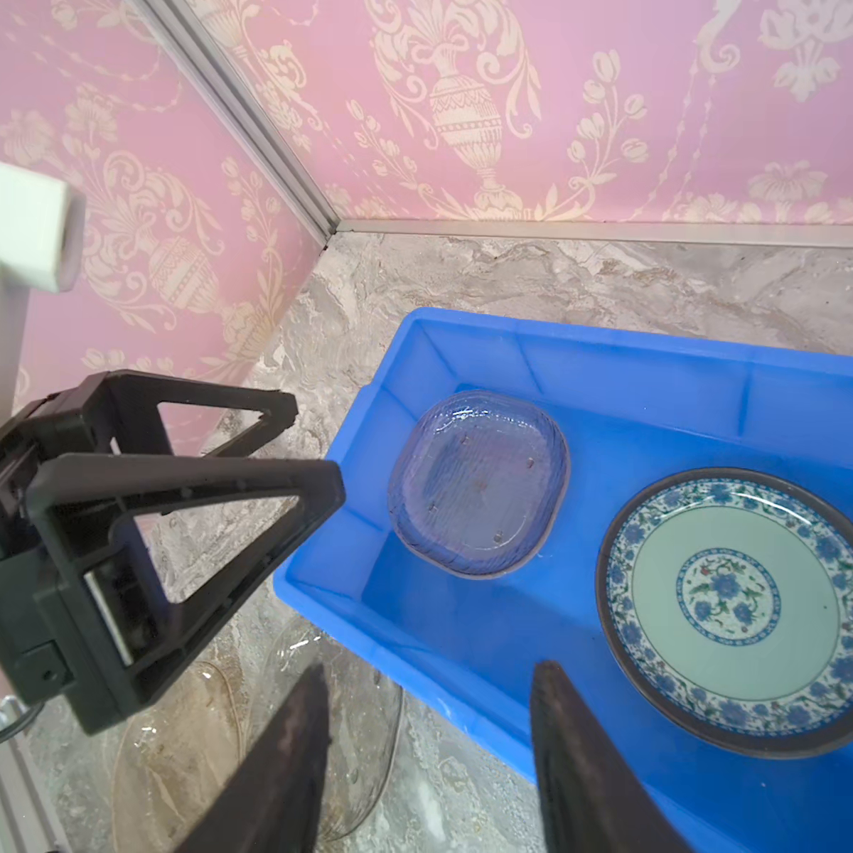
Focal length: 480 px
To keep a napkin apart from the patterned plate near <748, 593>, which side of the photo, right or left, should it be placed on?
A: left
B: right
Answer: A
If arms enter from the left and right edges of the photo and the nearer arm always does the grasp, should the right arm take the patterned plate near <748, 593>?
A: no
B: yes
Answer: B
